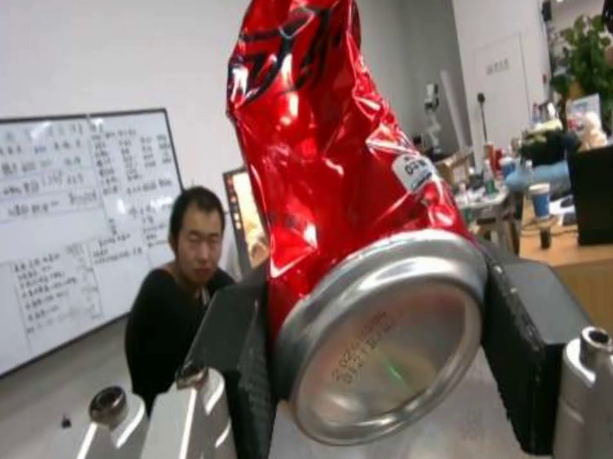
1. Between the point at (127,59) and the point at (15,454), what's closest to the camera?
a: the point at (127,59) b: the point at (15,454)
b
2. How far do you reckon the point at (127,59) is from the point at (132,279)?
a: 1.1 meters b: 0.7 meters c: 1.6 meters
a
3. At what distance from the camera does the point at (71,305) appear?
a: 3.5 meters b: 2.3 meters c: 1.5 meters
b
